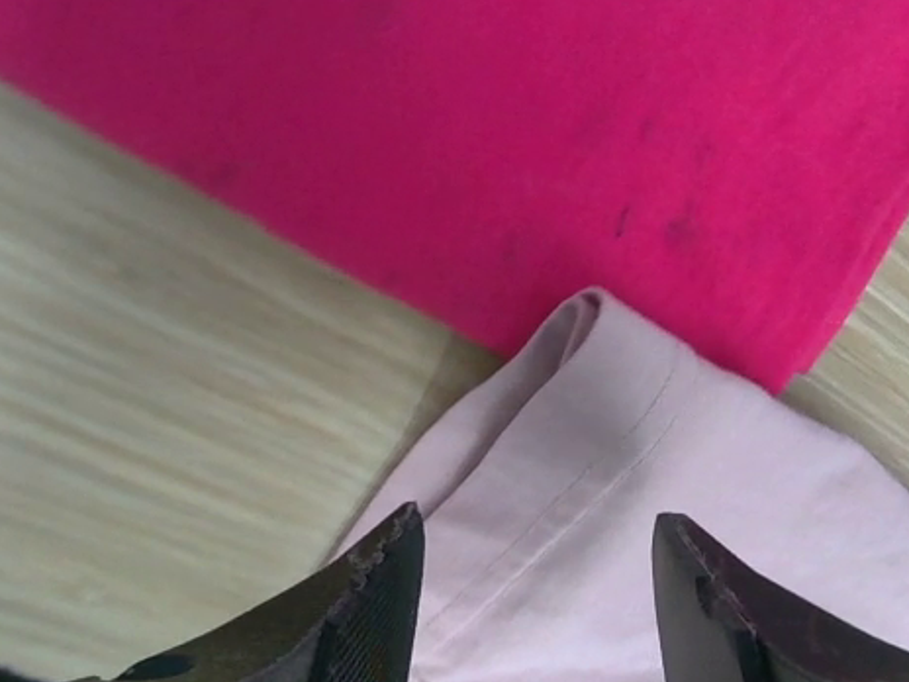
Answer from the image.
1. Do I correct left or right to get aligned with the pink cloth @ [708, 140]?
right
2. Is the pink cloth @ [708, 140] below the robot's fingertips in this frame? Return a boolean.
false
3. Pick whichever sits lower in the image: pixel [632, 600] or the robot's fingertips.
pixel [632, 600]
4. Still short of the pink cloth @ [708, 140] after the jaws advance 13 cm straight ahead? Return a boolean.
false
